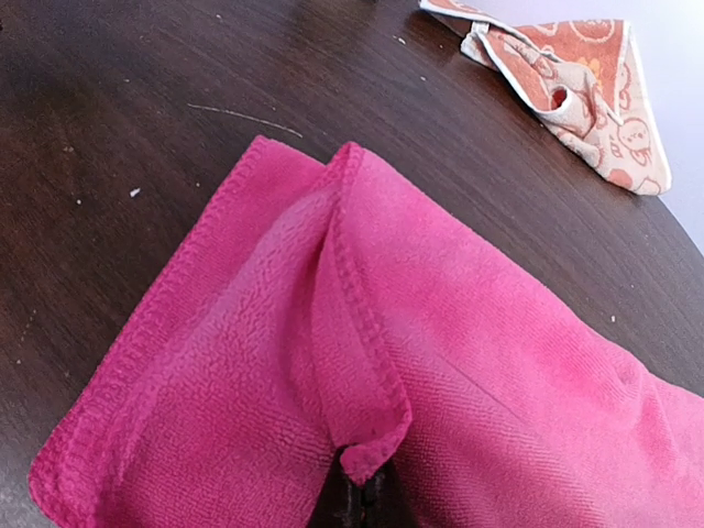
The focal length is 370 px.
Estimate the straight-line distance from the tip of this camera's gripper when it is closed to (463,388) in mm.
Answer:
36

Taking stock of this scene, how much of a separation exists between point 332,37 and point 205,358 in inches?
8.75

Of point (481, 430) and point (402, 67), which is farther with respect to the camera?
point (402, 67)

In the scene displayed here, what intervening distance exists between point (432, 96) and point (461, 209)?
0.321ft

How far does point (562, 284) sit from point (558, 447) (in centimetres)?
9.8

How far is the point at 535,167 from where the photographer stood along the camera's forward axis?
23.2 centimetres

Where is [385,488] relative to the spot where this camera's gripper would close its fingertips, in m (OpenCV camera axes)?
(0.004, -0.007, -0.024)

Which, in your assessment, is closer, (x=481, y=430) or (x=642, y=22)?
(x=481, y=430)

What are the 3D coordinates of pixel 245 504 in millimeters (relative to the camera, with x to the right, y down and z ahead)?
(-28, 61, 77)

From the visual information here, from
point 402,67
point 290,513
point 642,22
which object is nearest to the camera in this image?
point 290,513

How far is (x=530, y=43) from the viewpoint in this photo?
0.280 m

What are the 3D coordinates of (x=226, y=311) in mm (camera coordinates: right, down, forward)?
(-35, 13, 95)

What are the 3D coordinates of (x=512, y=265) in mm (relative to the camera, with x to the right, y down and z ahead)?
(62, 2, 141)

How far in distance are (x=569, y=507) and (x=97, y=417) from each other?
0.142m

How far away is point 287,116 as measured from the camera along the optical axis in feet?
0.537

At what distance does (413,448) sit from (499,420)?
1.16 inches

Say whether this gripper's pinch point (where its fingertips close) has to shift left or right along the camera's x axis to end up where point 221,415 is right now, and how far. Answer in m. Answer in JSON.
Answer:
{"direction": "left", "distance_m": 0.036}

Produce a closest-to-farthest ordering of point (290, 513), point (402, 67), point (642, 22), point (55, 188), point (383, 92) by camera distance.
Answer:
1. point (290, 513)
2. point (55, 188)
3. point (383, 92)
4. point (402, 67)
5. point (642, 22)

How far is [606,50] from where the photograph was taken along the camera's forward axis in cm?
29.2

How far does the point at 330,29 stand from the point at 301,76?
0.078 m

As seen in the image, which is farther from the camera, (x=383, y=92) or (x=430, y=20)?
(x=430, y=20)

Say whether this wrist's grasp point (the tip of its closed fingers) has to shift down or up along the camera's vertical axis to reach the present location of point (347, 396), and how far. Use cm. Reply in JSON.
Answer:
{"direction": "up", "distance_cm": 2.0}

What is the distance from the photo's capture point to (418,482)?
9.0cm

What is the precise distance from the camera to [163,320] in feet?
0.307

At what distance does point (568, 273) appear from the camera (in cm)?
18.7

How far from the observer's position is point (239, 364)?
3.51 inches

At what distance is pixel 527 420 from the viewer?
111 millimetres
